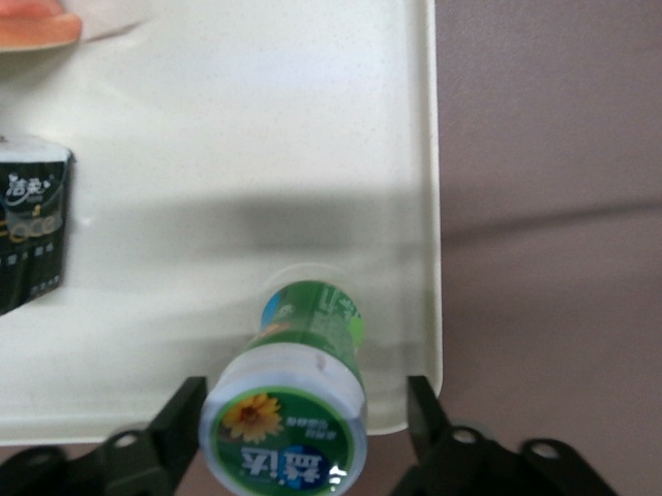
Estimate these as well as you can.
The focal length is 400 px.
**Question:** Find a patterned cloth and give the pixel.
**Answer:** not in this picture

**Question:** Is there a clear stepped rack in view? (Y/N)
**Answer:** N

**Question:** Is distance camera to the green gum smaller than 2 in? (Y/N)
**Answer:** N

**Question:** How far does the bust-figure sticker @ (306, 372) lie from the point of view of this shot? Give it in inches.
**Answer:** not in frame

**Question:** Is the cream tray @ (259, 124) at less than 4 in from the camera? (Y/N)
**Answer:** N

